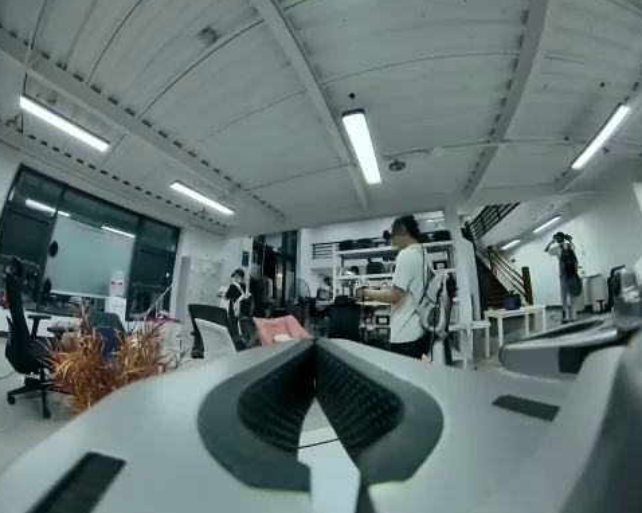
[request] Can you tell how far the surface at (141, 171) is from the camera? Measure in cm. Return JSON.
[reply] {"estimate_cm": 233.3}
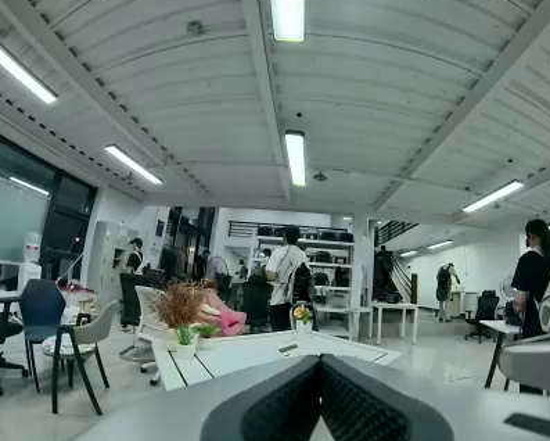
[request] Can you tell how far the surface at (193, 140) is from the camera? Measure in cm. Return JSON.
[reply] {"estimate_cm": 292.2}
